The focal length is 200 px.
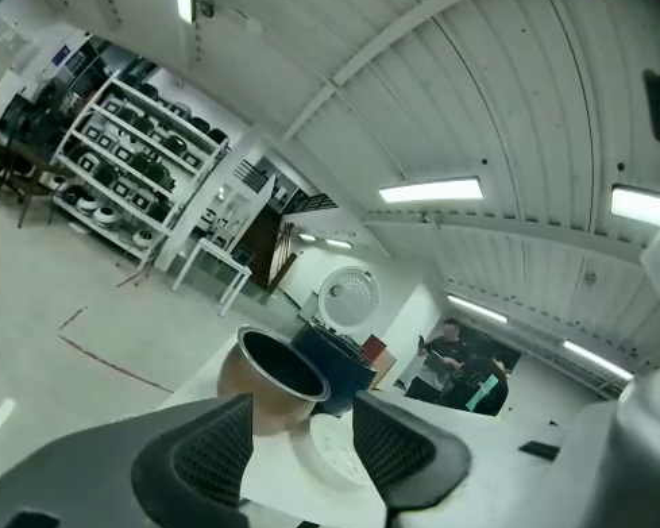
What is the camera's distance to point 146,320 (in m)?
1.275

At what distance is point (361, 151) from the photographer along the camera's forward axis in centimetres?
257.3

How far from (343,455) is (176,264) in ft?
10.967

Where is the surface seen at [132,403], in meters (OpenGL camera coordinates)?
(-0.993, -0.680, -0.599)

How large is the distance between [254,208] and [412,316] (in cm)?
443.7

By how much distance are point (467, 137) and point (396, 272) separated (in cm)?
296.1

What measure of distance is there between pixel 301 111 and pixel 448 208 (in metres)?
2.231

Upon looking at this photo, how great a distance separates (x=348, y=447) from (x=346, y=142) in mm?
2991

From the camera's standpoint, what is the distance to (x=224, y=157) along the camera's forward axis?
261.3 centimetres

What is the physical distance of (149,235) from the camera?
201.5 cm

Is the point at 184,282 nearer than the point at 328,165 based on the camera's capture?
Yes

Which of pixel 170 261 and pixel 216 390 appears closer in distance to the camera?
pixel 216 390

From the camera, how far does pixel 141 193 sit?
74.67 inches

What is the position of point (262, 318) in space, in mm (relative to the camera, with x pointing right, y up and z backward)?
(-1212, -964, -3442)

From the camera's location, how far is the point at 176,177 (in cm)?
217.3

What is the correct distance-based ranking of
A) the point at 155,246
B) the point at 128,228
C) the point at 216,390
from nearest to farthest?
1. the point at 216,390
2. the point at 128,228
3. the point at 155,246

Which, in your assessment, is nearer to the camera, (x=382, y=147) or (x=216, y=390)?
(x=216, y=390)

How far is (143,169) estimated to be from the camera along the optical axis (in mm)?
1836

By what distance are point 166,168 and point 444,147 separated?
10.147 ft

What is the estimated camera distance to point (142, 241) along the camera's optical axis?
1938 millimetres

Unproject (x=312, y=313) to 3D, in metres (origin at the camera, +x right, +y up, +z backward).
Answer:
(-0.395, -1.149, -4.576)

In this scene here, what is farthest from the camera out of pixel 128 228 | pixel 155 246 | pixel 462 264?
pixel 462 264

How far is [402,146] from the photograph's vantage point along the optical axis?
2092 mm
